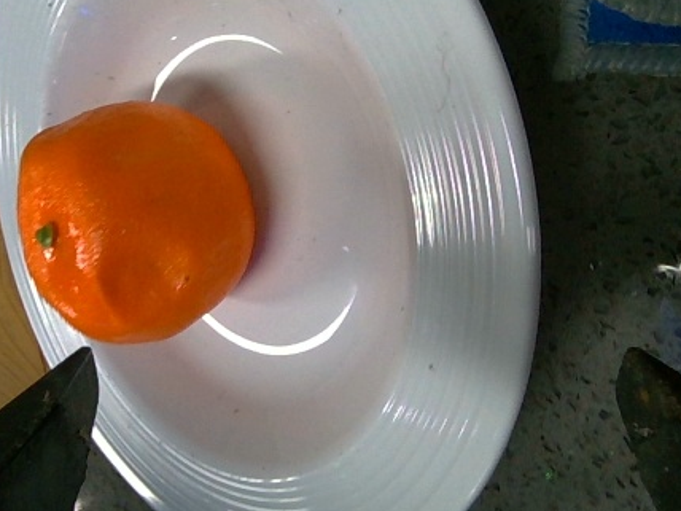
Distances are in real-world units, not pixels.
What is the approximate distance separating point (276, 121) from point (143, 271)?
0.189ft

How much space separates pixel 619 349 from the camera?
14.7 centimetres

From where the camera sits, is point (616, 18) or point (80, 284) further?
point (80, 284)

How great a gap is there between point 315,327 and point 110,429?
10.2cm

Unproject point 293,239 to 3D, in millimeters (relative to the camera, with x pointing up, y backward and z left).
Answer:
(5, -189, 14)

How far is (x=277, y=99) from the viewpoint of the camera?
7.07 inches

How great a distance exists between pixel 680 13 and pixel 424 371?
85mm

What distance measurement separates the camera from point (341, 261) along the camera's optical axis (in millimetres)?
180

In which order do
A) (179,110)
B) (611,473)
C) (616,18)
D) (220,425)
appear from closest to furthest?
(616,18), (611,473), (179,110), (220,425)

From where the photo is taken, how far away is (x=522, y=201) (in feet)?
0.383

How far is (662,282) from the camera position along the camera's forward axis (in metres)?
0.138

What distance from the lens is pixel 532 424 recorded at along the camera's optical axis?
6.46 inches

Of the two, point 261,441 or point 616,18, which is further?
point 261,441

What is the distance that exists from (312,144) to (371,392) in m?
0.069

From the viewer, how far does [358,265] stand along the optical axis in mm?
176

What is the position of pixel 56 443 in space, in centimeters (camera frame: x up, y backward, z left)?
(-2.5, -8.4, 3.9)

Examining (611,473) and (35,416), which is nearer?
(35,416)

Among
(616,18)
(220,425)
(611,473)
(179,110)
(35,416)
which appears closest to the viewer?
(35,416)

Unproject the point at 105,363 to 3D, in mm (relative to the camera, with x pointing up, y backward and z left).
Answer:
(-40, -233, 88)

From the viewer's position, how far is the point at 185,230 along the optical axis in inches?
6.46

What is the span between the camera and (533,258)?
118 mm

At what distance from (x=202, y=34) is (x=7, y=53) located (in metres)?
0.087

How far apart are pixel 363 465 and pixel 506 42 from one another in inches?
4.20
